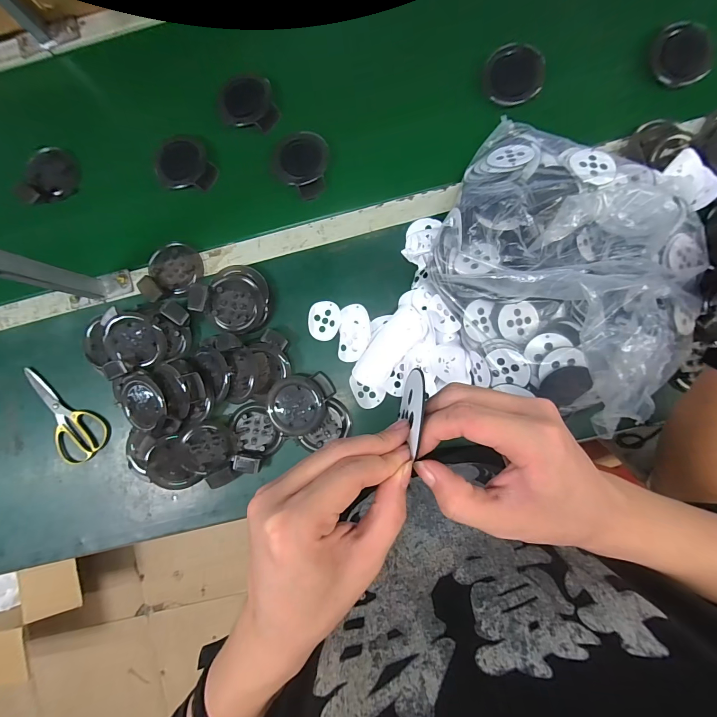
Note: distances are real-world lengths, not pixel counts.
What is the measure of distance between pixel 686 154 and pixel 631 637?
24.43 inches

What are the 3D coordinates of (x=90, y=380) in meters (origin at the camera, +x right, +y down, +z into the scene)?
(-0.450, 0.038, 0.580)

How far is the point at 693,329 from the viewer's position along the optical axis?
498 millimetres

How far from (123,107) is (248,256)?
17.68 inches

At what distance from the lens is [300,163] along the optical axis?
555 mm

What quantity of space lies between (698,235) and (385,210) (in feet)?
1.437

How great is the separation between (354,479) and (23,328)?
719mm

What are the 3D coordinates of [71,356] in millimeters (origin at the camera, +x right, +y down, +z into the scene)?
(-488, -4, 588)

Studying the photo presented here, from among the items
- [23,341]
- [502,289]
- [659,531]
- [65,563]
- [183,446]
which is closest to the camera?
[659,531]

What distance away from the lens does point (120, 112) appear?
683mm

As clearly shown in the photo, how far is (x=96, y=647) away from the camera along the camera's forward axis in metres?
1.343

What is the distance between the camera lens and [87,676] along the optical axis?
1.357m

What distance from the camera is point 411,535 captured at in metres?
0.268

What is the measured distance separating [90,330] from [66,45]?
506 millimetres

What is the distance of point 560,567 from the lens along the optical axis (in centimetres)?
21.2

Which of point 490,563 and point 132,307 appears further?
point 132,307

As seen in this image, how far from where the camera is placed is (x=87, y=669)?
1.352 meters

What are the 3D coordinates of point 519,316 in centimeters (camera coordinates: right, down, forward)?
(22.9, -6.0, 49.3)

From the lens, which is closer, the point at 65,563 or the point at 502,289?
the point at 502,289

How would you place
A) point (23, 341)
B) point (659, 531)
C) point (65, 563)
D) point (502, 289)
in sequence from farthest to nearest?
1. point (65, 563)
2. point (23, 341)
3. point (502, 289)
4. point (659, 531)

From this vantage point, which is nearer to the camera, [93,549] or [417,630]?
[417,630]

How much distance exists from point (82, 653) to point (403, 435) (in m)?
1.930

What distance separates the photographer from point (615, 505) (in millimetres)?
192
